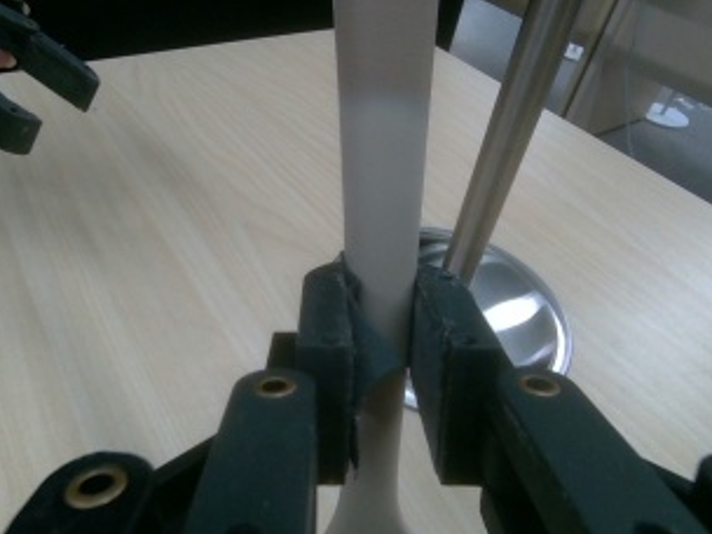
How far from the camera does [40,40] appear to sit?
0.852 ft

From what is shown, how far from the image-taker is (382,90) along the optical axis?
0.270ft

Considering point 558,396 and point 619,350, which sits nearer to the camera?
point 558,396

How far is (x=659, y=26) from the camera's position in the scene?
1312 millimetres

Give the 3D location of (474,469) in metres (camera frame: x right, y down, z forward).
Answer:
(0.018, 0.032, 0.080)

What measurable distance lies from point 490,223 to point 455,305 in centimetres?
17.3

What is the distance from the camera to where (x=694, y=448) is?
26.2 cm

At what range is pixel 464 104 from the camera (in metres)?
0.498

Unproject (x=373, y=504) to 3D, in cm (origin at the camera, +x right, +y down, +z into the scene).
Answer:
(0.4, 5.0, 10.7)

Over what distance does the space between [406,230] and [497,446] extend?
1.52 inches

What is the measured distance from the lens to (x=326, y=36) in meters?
0.577

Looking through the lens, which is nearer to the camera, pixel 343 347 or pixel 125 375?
pixel 343 347

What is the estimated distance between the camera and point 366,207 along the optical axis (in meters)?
0.089

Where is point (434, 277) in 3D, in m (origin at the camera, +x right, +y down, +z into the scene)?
(0.015, 0.002, 0.099)

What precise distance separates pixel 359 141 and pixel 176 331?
211 millimetres

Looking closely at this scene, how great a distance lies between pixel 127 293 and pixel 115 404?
0.070m

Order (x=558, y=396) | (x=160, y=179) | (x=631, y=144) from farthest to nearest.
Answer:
(x=631, y=144)
(x=160, y=179)
(x=558, y=396)

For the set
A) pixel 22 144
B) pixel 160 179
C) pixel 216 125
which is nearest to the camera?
pixel 22 144

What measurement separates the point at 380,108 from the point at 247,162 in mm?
315

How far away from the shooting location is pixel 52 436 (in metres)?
0.217

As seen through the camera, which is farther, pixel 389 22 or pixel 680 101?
pixel 680 101

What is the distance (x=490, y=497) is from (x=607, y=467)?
24 mm

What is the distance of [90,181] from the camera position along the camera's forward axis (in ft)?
1.123
